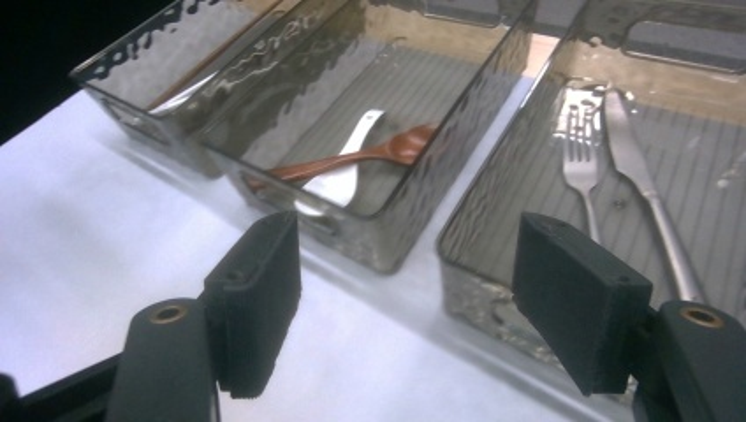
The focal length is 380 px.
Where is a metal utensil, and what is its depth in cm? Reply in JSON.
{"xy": [333, 185], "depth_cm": 30.0}
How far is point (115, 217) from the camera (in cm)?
34.3
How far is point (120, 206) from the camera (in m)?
0.350
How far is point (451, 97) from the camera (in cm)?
35.7
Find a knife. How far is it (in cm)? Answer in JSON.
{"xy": [628, 155], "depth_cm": 29.0}
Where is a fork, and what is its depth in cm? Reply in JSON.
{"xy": [579, 148], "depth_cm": 30.1}
